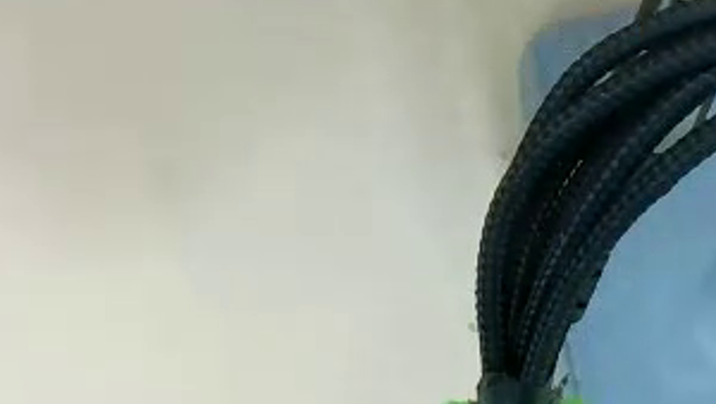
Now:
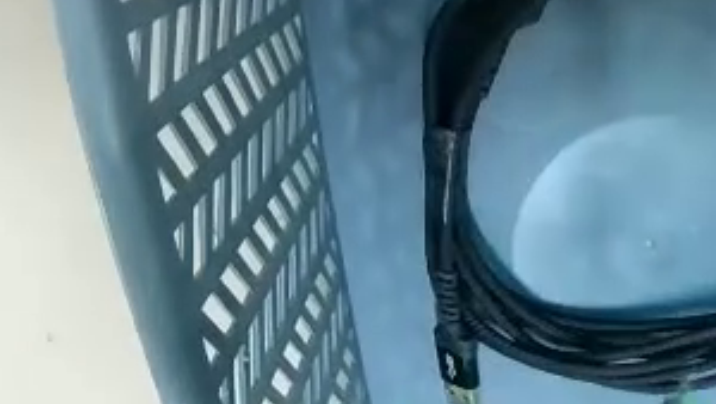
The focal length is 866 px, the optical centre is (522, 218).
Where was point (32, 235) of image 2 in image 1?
[312, 352]
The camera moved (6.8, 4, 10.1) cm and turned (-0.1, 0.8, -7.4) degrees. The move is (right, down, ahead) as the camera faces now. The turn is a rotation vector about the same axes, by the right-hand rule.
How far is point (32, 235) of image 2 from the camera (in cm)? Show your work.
Same point in image 1: (312, 352)
Lens distortion: too large to triangulate
Estimated depth ~ 27.3 cm
